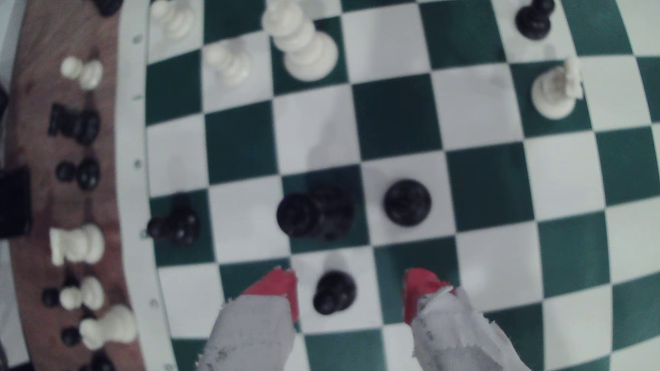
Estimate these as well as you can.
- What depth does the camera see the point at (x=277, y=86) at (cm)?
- 21.5cm, roughly.
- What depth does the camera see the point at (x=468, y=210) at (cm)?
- 19.4cm, roughly.
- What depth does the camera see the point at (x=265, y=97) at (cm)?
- 21.6cm, roughly.
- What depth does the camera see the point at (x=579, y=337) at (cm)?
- 18.0cm, roughly.
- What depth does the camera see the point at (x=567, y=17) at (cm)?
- 18.9cm, roughly.
